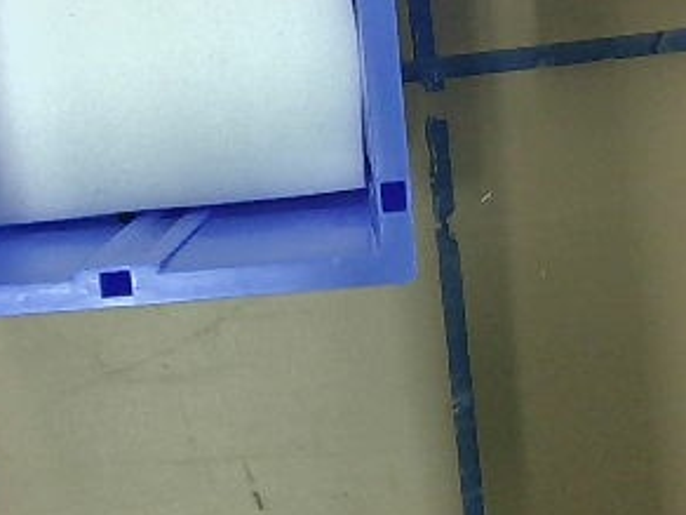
1. So how far away from us is point (153,358) in this picture, in millimetres? Reply in plain English.
Point (153,358) has a depth from the camera of 519 mm.
2. Point (609,114) to point (219,99), how far, in millimetres? Reply in plain English.
Point (609,114) and point (219,99) sit about 177 mm from each other.
3. Please verify whether the lens is less than 320 mm from point (609,114). Return a boolean.
false
4. At what distance from the camera does point (541,375) appear, in millimetres? Reply in plain English.
As far as I can tell, point (541,375) is 515 mm from the camera.
5. Let me check the distance from point (609,168) to point (633,45). In millimetres, please. Reply in plain English.
The distance separating point (609,168) and point (633,45) is roughly 56 mm.
6. Depth reading at point (71,57), in millimetres? Reply in plain English.
The z-distance from the camera to point (71,57) is 456 mm.
